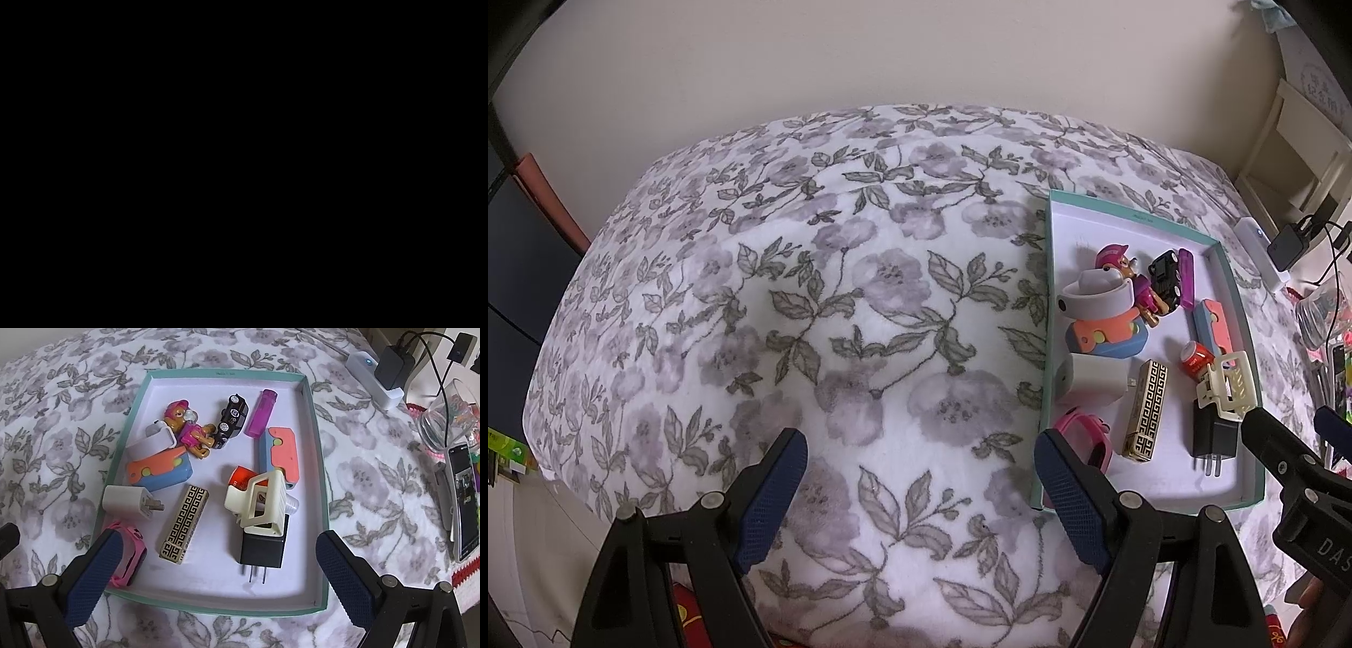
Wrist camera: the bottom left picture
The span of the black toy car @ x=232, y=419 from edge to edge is 27 mm.
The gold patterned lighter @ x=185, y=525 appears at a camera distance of 217 mm.
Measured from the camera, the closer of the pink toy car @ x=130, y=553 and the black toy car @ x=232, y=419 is the pink toy car.
